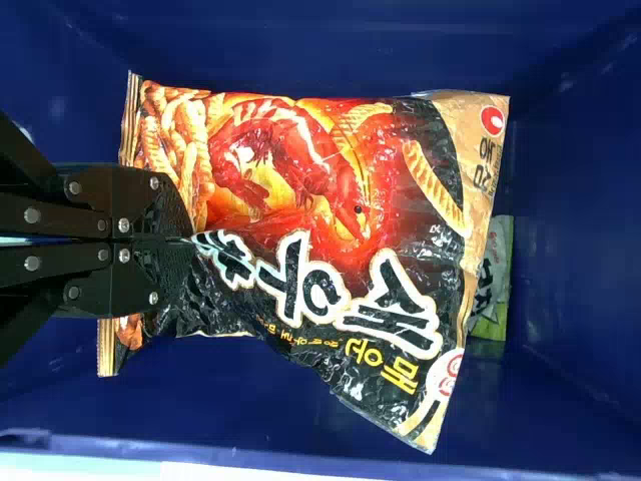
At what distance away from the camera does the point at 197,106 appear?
18.1 centimetres

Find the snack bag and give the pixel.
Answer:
(341, 210)
